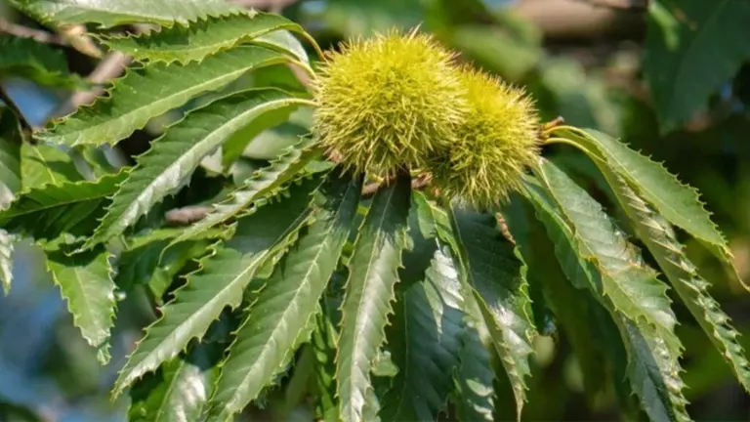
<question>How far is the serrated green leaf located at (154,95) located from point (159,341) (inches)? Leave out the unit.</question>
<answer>4.3</answer>
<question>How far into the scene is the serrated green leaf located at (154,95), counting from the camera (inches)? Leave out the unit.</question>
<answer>28.8</answer>
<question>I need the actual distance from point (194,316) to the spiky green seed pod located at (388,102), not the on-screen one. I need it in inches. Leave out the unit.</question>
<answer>4.8</answer>
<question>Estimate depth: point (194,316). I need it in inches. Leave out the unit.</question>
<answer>27.7</answer>
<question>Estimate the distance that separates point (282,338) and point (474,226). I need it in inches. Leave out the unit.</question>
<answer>4.3</answer>
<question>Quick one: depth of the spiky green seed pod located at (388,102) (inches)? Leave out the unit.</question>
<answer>28.0</answer>
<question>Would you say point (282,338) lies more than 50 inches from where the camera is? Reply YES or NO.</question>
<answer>NO</answer>
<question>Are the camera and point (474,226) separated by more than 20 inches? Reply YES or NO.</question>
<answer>YES</answer>
